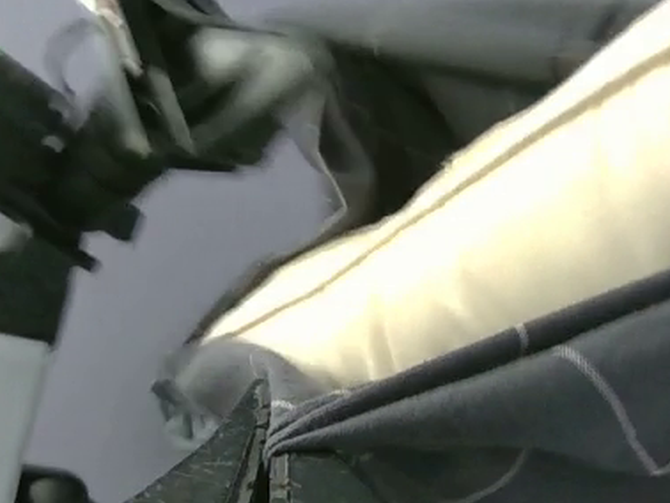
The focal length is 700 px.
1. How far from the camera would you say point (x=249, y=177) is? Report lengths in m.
0.891 m or so.
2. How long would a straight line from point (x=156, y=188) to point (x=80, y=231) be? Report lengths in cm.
The distance is about 43.2 cm.
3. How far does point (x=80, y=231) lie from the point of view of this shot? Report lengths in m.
I'd say 0.415 m.
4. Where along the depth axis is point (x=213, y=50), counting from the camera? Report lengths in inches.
Close to 13.0 in.
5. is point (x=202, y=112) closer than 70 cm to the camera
Yes.
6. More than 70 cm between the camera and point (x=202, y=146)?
No.
